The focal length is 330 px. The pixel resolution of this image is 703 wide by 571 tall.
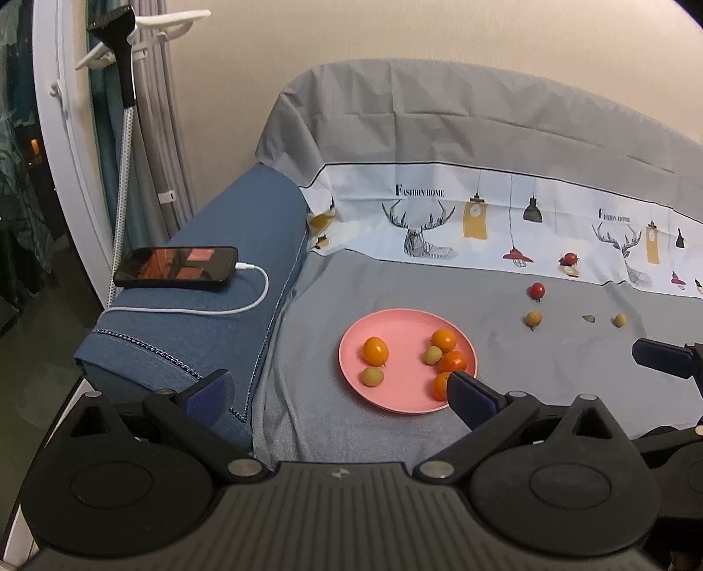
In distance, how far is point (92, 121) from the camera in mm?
617

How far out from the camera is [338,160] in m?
0.736

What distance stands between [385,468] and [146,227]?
3.153 ft

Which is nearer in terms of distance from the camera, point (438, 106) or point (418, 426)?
point (418, 426)

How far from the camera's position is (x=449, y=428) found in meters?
0.375

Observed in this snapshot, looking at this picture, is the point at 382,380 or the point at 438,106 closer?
the point at 382,380

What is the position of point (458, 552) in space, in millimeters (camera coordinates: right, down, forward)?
(18, 41, 37)

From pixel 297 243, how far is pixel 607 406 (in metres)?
0.652

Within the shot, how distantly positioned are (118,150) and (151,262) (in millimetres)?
565

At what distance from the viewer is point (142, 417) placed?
3.16 inches

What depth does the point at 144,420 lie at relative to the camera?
3.16 inches

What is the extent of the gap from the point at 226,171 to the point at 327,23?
23.09 inches

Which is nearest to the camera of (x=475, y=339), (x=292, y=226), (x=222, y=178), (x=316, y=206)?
(x=475, y=339)

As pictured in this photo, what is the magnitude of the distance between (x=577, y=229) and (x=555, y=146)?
23.1 cm

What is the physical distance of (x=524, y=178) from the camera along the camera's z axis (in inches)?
28.12

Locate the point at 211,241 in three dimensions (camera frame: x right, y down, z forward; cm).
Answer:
(-19.4, -7.7, 45.1)

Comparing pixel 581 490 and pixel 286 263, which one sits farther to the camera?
pixel 286 263

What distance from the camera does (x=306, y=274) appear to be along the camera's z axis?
2.100 feet

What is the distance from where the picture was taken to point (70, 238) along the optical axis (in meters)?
0.785

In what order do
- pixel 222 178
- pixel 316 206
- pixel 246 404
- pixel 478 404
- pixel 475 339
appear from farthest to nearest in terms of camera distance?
pixel 222 178, pixel 316 206, pixel 475 339, pixel 246 404, pixel 478 404

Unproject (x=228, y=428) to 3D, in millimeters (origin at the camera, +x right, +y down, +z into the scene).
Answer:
(-121, 142, 309)

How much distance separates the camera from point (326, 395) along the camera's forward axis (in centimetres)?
41.8

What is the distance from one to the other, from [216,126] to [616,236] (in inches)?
49.99
